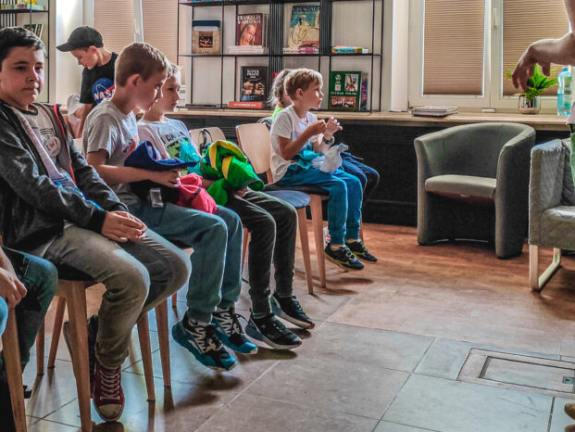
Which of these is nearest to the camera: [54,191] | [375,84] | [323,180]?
[54,191]

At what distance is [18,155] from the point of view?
1.98m

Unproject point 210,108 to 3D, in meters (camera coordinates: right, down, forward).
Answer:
(-0.61, -0.85, 5.98)

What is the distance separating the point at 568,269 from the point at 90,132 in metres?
2.77

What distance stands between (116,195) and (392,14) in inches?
140

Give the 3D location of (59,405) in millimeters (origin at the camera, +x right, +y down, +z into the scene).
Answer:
(-659, 546, 2240)

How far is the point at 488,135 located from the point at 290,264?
7.68ft

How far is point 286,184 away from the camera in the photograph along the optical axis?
11.9ft

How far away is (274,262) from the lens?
2.98 meters

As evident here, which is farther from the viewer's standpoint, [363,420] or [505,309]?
[505,309]

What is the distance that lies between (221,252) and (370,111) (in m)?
3.31

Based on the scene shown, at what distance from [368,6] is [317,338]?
3.33 m

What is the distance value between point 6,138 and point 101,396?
75 centimetres

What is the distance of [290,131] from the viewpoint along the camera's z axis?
11.9 ft

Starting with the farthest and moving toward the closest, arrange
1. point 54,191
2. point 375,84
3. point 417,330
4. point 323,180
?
1. point 375,84
2. point 323,180
3. point 417,330
4. point 54,191

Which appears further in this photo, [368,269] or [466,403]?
[368,269]

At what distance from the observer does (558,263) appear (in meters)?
3.95

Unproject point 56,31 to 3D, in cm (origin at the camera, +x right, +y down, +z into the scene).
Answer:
(-204, -164, 664)

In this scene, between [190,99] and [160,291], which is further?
[190,99]

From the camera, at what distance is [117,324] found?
2.06m

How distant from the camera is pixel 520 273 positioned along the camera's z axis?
4.01 meters

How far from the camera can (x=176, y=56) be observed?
6450 millimetres

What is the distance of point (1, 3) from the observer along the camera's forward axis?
6.80 m
